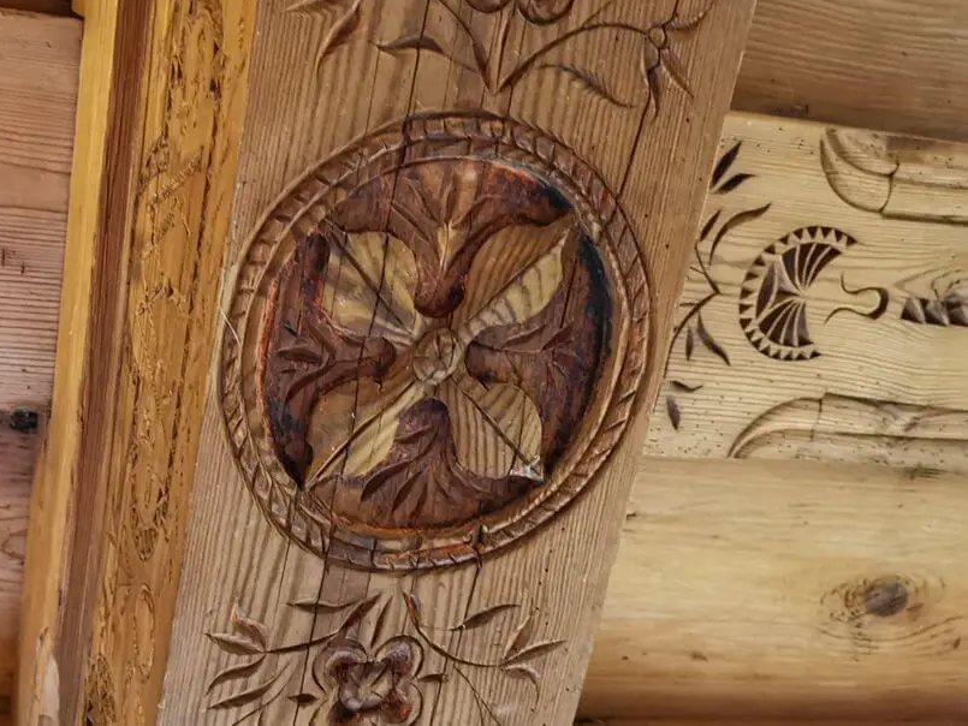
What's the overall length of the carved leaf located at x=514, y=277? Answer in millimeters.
around 82 mm
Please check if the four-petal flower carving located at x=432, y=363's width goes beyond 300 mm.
no
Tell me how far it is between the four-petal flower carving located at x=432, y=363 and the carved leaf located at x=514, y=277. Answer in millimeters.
around 59 mm
